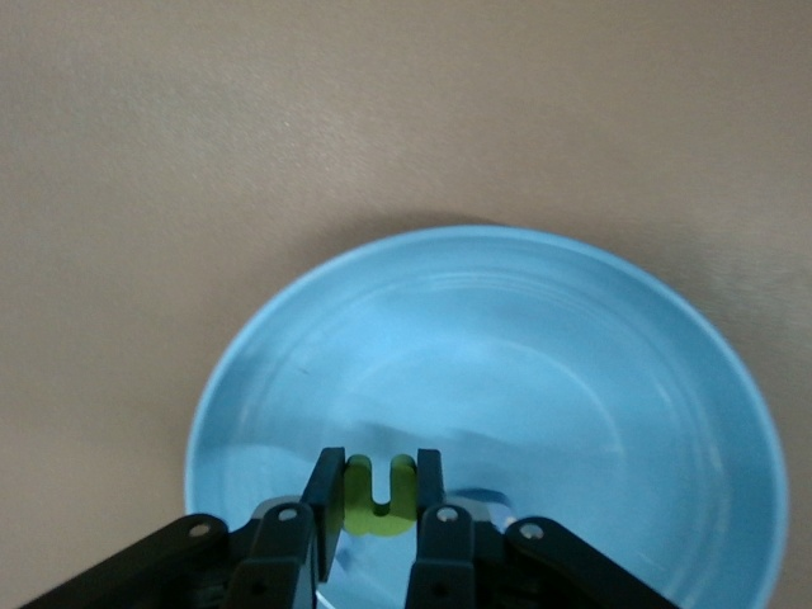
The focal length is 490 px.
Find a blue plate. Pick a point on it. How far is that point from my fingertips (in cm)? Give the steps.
Where the fingertips would meet: at (379, 495), depth ≈ 16.4 cm
Blue plate: at (576, 396), depth ≈ 17.7 cm
Forward = object depth − fingertip depth = 17.7 − 16.4 = 1.3 cm
Right of the fingertips ≈ 7.0 cm
Down from the fingertips ≈ -3.1 cm
Distance = √(forward² + right² + down²) = √(1.3² + 7.0² + (-3.1)²) = 7.8 cm
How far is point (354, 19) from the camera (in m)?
0.163
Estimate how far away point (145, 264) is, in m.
0.184
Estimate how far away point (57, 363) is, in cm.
19.4
